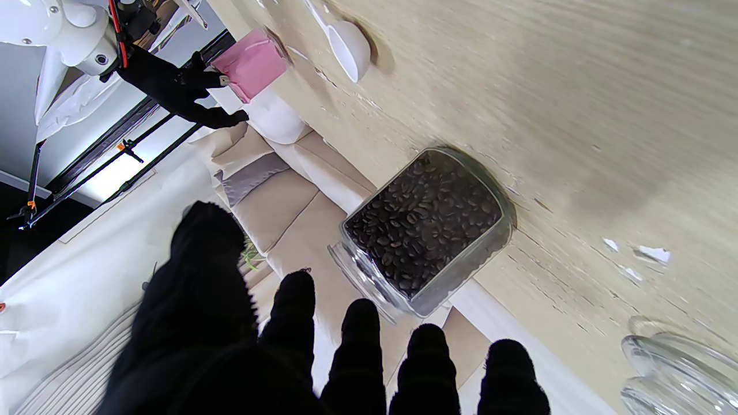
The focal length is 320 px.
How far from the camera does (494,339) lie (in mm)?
528

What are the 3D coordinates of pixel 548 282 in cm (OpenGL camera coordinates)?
(19.4, -6.9, -31.6)

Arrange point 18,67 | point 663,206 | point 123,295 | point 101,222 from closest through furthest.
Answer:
point 663,206 < point 123,295 < point 101,222 < point 18,67

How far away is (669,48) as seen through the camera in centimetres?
9.5

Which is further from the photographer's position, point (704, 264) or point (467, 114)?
point (467, 114)

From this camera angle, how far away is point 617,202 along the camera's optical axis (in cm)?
16.5

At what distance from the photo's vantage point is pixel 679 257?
0.157 m

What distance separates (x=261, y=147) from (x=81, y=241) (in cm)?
71.5

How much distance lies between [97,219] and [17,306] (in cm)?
36.1

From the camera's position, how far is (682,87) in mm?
100

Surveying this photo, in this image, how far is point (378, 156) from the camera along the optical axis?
1.746 feet

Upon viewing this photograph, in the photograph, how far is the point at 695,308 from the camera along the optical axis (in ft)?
0.568

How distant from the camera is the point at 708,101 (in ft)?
0.317

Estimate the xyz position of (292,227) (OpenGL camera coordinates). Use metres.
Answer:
(-0.155, -0.035, -0.754)

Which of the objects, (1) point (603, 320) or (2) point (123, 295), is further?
(2) point (123, 295)

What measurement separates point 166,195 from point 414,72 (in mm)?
1045

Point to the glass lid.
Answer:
(675,363)

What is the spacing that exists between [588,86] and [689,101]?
0.113 ft
